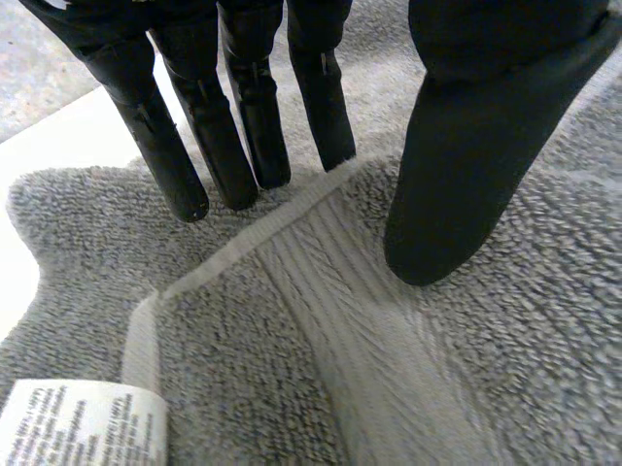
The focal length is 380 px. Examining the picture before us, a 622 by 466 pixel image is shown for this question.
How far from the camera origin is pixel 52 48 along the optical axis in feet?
1.62

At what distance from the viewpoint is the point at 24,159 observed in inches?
16.49

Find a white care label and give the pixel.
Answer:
[79,422]

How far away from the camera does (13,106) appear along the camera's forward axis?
19.11 inches

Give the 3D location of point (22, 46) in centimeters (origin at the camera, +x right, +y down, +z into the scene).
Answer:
(-36.1, -23.8, 47.3)

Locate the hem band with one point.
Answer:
(330,290)

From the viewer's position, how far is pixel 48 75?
0.50 m

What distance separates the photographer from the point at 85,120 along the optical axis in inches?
17.75

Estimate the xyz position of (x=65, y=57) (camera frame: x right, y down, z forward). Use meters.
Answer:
(-0.330, -0.239, 0.506)

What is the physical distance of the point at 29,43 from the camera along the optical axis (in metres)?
0.48

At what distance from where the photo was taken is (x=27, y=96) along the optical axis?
0.49m

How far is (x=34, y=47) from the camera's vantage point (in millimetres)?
480
